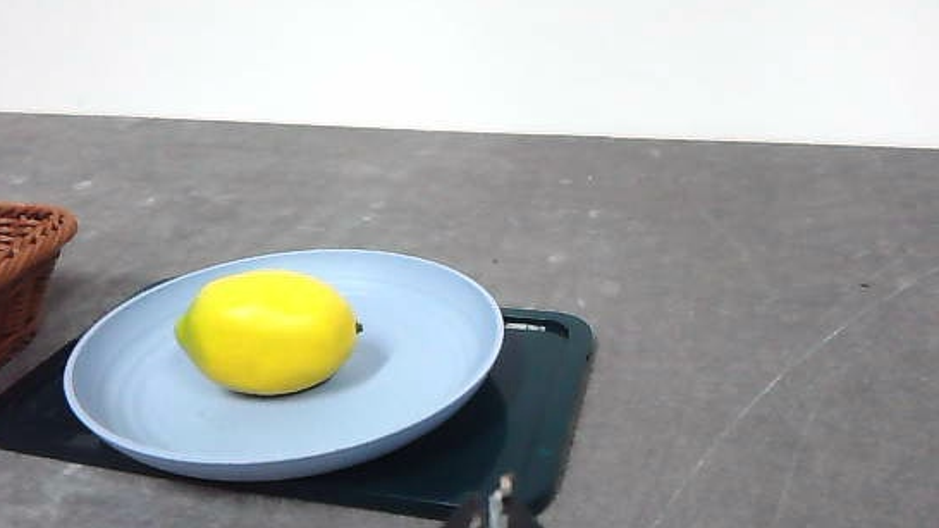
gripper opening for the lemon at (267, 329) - 5.6 cm
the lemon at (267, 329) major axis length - 7.9 cm
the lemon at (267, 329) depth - 33.4 cm
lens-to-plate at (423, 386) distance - 36.4 cm
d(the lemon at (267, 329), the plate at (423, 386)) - 7.6 cm
